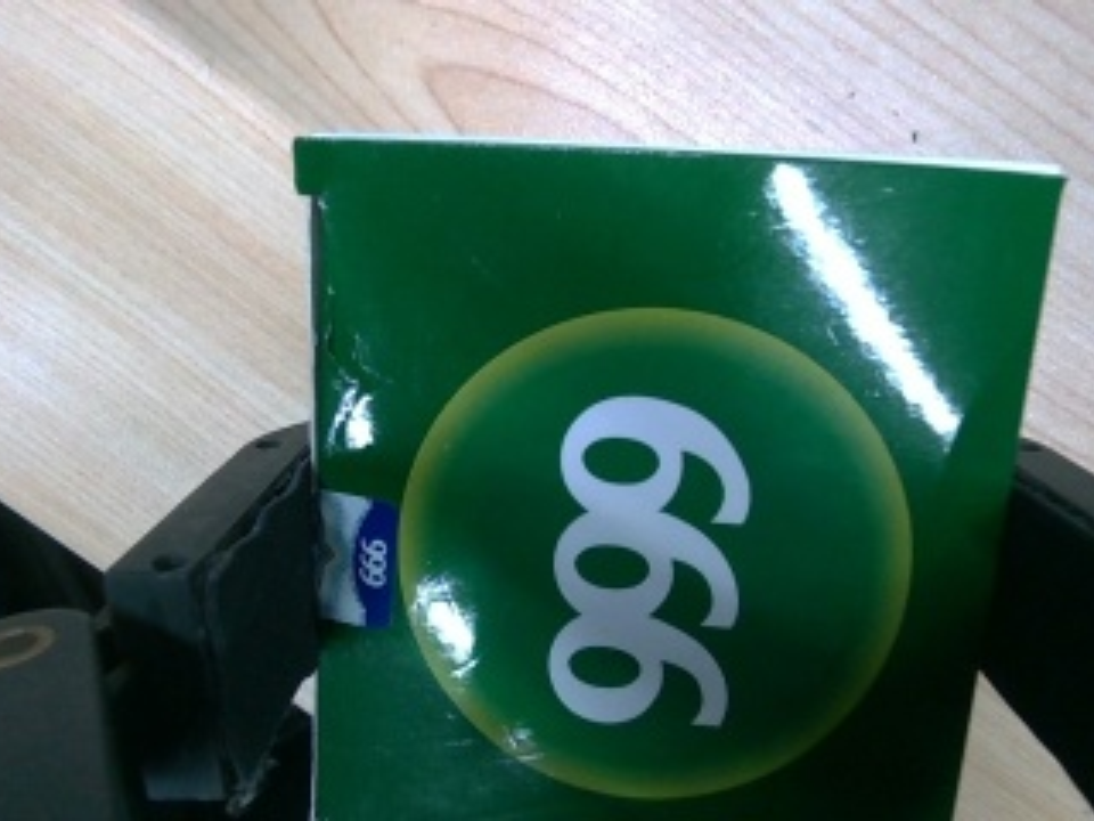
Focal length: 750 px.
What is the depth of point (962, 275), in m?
0.069
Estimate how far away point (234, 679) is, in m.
0.067
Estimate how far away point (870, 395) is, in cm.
7.3
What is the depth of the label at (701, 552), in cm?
7.9
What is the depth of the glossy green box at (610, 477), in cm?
7.7
